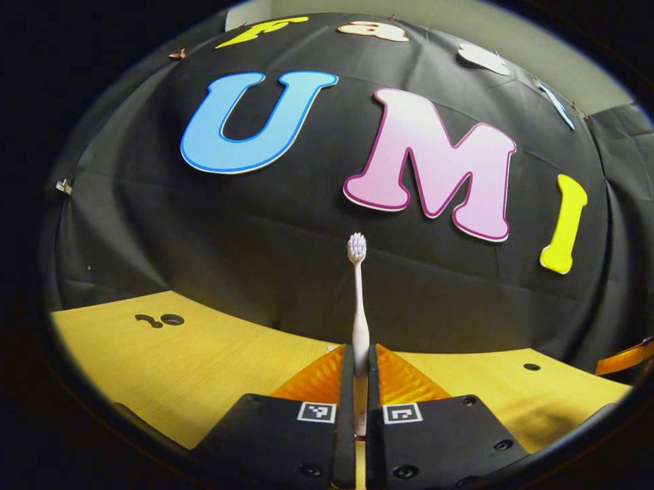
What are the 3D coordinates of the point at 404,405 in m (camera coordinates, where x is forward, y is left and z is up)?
(0.055, -0.025, -0.067)

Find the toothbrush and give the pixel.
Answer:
(358, 299)

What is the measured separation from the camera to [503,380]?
0.828ft

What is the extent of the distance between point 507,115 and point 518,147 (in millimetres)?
110

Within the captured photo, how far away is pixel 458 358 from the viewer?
14.95 inches

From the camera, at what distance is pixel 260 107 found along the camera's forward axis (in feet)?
1.166

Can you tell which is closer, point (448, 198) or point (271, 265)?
point (448, 198)

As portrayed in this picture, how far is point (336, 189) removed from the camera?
1.223ft

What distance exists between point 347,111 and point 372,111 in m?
0.049

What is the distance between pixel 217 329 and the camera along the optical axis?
0.378 metres

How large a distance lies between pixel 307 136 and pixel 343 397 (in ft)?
1.397

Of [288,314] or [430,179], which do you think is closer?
[430,179]

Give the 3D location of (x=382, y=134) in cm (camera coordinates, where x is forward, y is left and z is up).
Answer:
(34.8, -9.4, 23.6)

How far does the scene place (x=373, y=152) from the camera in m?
0.355

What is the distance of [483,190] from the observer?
0.338 metres

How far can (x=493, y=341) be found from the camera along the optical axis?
1.245 feet

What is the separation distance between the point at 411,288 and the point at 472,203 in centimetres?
22.7
